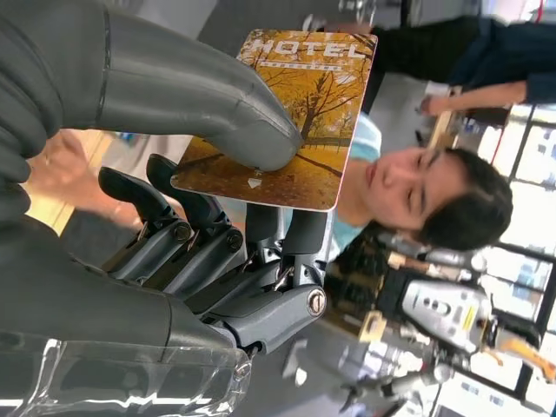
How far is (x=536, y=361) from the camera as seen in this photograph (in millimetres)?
1474

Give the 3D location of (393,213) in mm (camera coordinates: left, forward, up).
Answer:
(-196, 630, -8)

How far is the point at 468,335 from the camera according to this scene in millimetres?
1727

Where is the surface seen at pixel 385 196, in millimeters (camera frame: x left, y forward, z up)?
(-180, 624, 20)

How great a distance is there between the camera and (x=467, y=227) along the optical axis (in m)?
0.576

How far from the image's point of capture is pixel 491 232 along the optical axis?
58.0cm

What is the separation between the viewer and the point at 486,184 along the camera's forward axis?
0.558 metres

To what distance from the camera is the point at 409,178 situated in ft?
1.950

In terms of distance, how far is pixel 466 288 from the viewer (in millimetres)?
1785

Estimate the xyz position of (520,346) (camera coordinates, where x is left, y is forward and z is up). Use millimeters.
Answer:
(-1022, 1526, -580)

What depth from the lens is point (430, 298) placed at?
181.9 centimetres

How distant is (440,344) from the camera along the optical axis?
5.865ft
